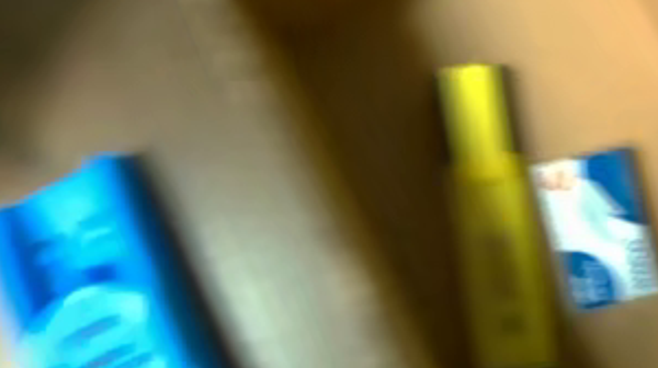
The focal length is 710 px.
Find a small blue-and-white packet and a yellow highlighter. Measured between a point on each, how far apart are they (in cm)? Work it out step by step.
Small blue-and-white packet: at (604, 228), depth ≈ 23.8 cm
Yellow highlighter: at (494, 228), depth ≈ 24.2 cm
Gap across the image ≈ 3.6 cm
Depth gap = 24.2 - 23.8 = 0.4 cm
Total distance = √(gap across the image² + depth gap²) = √(3.6² + 0.4²) = 3.6 cm
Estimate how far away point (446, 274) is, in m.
0.257
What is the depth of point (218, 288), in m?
0.265
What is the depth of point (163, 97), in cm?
27.5
